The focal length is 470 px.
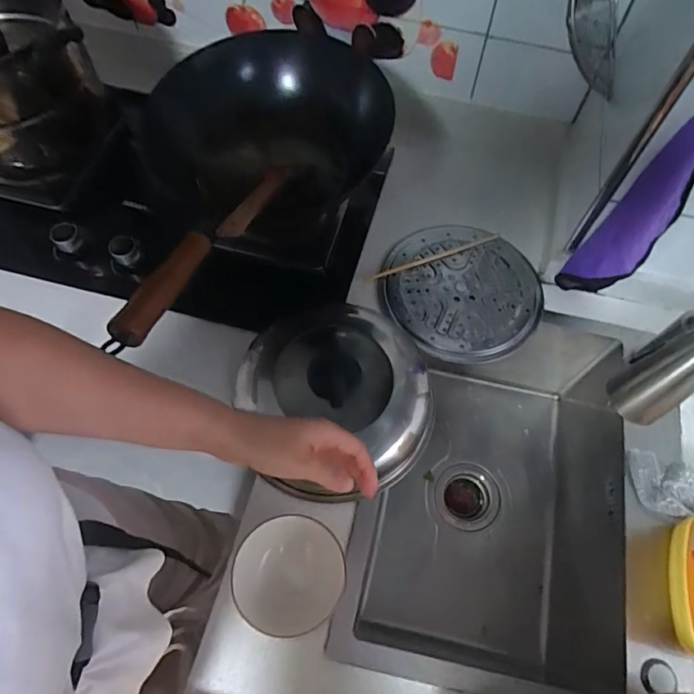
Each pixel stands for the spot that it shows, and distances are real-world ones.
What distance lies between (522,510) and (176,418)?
628 millimetres

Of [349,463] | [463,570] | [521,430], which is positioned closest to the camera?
[349,463]

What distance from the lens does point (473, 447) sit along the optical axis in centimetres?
82.2

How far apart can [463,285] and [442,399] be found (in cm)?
23.4

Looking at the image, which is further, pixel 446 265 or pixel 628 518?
pixel 446 265

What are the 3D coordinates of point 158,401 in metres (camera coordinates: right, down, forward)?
(-0.140, 0.042, 0.361)

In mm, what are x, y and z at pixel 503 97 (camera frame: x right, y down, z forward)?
(267, -420, 806)

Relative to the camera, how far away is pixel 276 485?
57.0cm

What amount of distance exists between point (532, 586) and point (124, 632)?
58.0 cm

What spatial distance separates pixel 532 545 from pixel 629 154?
22.86 inches

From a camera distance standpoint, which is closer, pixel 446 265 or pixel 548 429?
pixel 446 265

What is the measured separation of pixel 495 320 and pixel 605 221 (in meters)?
0.19

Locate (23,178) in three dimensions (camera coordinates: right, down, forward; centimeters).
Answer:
(-47.9, -24.8, 74.7)

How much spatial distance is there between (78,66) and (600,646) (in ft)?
3.49

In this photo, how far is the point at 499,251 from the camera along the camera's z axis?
2.409 ft

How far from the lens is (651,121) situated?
0.49 m

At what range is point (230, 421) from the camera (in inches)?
14.52

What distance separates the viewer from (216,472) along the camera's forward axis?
4.312 ft

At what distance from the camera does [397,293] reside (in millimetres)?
695

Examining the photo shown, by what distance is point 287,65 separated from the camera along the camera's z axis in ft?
2.25

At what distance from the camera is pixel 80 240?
72.5cm

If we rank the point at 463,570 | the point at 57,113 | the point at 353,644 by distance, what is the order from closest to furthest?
the point at 353,644 → the point at 57,113 → the point at 463,570
